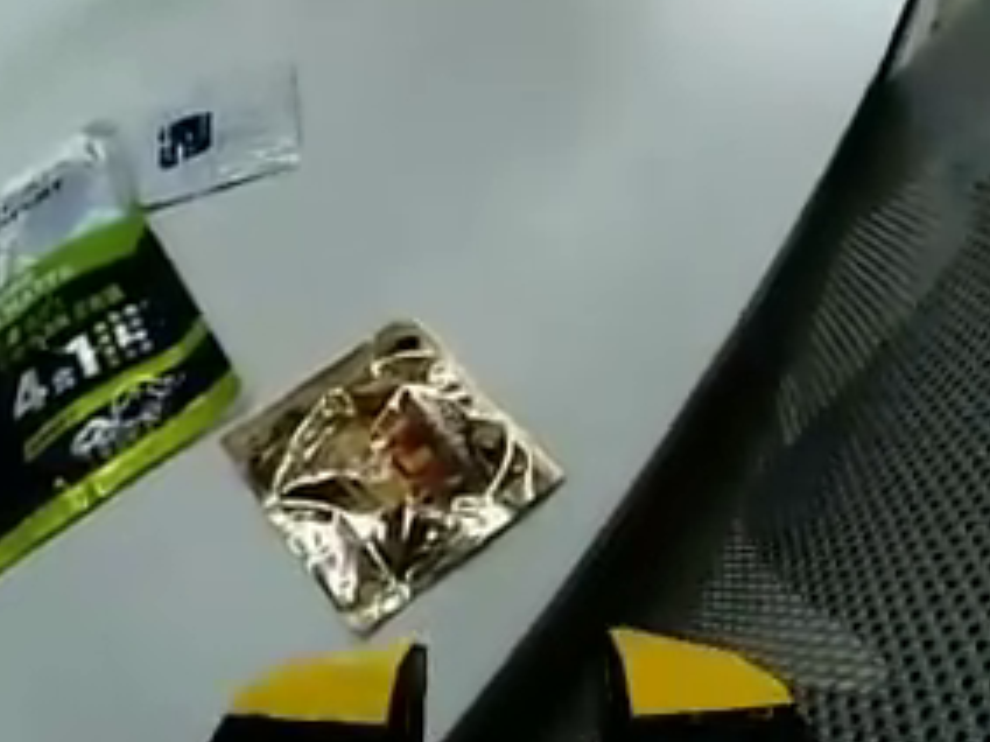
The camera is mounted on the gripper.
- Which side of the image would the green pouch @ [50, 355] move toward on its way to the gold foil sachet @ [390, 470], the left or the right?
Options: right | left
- right
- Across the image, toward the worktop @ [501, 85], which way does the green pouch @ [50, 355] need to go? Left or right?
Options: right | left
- right
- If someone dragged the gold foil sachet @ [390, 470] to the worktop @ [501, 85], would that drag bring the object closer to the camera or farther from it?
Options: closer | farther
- farther
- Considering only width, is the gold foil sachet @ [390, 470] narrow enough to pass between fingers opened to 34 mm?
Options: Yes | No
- No
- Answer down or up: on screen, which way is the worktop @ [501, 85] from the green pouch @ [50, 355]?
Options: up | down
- up
